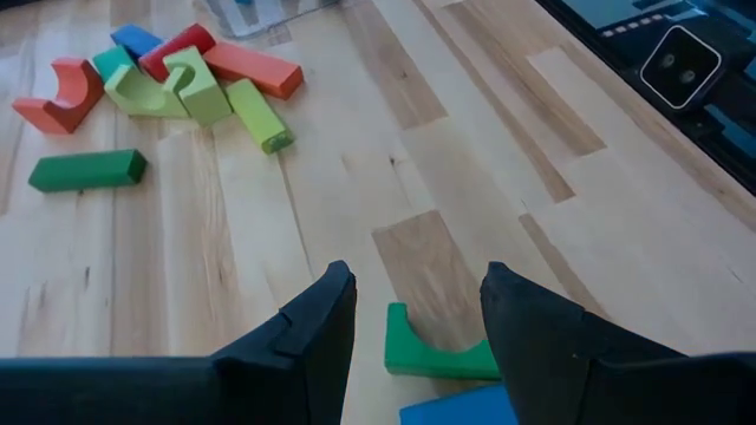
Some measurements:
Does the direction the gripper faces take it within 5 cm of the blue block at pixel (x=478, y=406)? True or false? False.
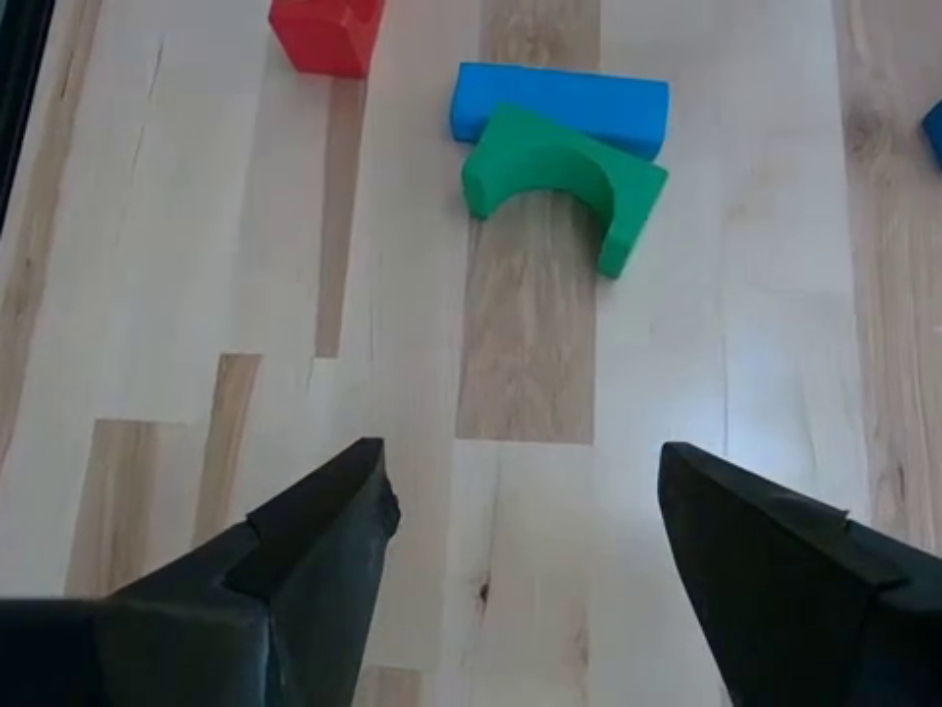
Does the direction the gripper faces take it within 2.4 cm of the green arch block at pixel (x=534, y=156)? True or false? False.
